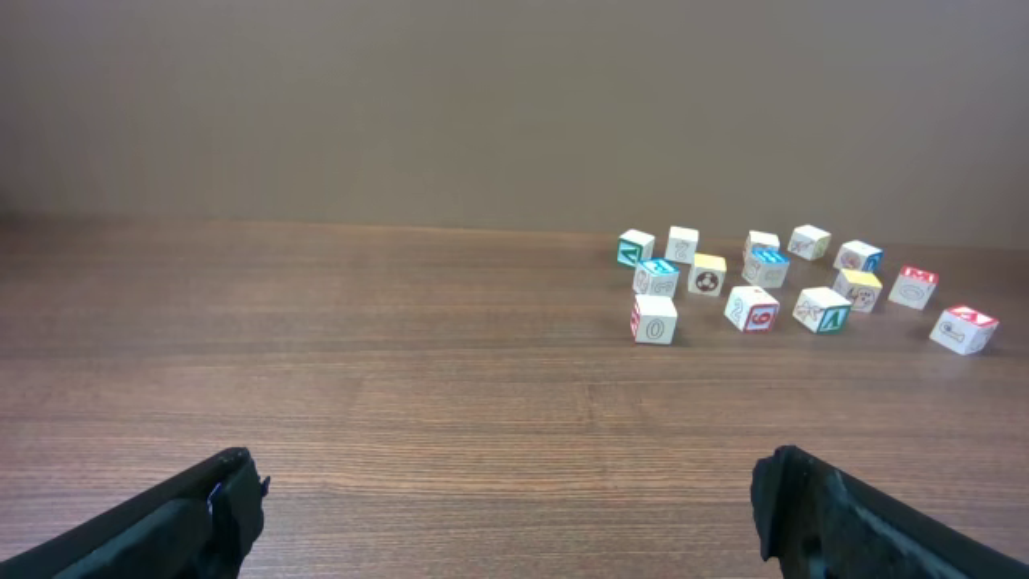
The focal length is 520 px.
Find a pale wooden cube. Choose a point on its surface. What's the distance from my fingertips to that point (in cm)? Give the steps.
Where the fingertips would meet: at (512, 475), depth: about 9.5 cm
Pale wooden cube: at (962, 332), depth: about 44.7 cm
Ahead = object depth - fingertip depth = 44.7 - 9.5 = 35.2 cm
Right of the fingertips: about 38.6 cm
Down from the fingertips: about 0.2 cm
Total distance = sqrt(ahead^2 + right^2 + down^2) = sqrt(35.2^2 + 38.6^2 + 0.2^2) = 52.2 cm
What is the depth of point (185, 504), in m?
0.07
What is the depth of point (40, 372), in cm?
35.9
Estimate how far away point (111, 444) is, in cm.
30.8
